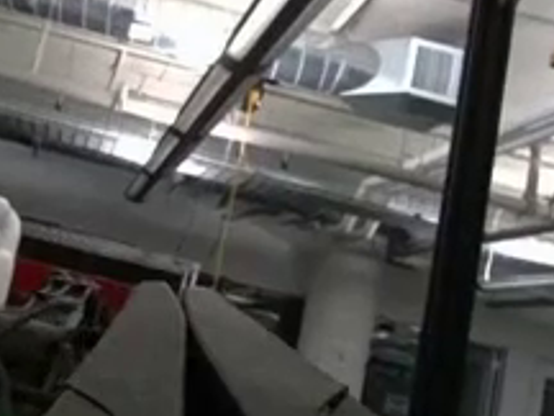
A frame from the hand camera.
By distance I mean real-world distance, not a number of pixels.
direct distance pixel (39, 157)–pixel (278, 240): 1.5 meters
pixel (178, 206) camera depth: 5.1 meters
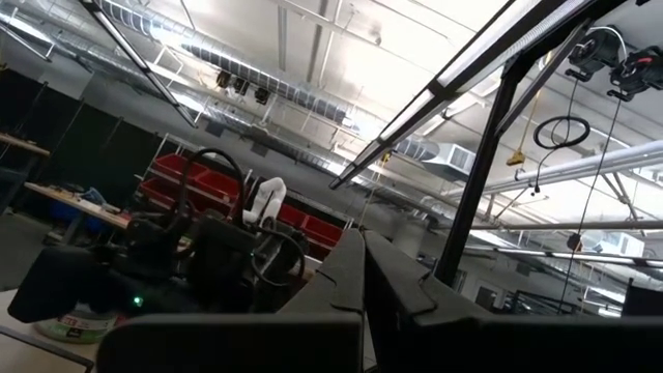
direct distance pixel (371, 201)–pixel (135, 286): 4.8 meters
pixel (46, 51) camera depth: 4.7 meters
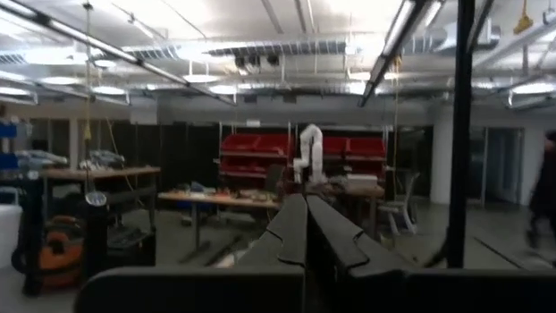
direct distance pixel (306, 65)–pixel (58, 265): 4.0 meters
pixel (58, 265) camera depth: 2.5 meters
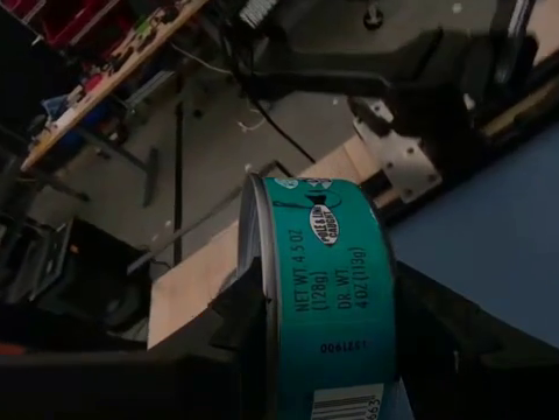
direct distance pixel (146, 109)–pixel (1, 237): 1.7 meters
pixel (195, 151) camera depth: 2.9 meters
